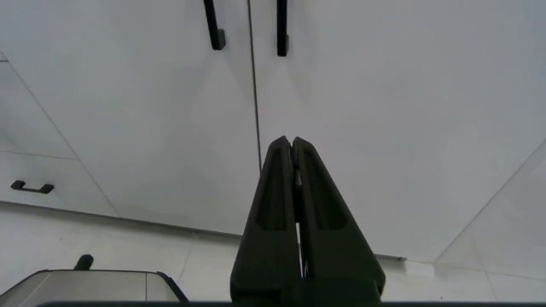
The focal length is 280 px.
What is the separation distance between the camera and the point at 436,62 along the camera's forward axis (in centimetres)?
33.5

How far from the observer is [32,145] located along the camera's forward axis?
56.5cm

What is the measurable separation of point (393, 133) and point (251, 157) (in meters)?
0.241

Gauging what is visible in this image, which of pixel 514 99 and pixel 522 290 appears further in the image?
pixel 522 290

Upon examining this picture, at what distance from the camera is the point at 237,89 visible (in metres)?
0.408

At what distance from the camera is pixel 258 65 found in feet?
1.227

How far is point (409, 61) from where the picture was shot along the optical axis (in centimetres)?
33.9

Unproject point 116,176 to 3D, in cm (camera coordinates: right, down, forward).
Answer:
(-33.3, 4.9, 60.3)

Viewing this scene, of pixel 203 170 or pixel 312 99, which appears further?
pixel 203 170

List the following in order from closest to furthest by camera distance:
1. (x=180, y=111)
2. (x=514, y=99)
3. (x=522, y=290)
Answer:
(x=514, y=99), (x=180, y=111), (x=522, y=290)

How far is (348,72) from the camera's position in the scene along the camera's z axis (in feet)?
1.185

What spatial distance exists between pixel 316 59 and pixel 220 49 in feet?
0.399

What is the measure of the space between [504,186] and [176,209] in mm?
652

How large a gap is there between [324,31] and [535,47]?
232mm

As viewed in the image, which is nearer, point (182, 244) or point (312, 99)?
point (312, 99)

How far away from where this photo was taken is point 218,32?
0.335 meters

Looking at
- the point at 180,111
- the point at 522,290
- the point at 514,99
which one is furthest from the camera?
the point at 522,290

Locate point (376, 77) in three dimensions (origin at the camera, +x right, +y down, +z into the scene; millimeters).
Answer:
(137, -100, 360)

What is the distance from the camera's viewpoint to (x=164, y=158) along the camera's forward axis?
1.769 feet

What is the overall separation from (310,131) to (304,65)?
114mm

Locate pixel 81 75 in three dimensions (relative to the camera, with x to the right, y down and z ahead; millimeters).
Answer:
(-288, -121, 425)

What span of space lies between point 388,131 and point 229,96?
24.4 centimetres

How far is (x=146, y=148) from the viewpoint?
0.527m
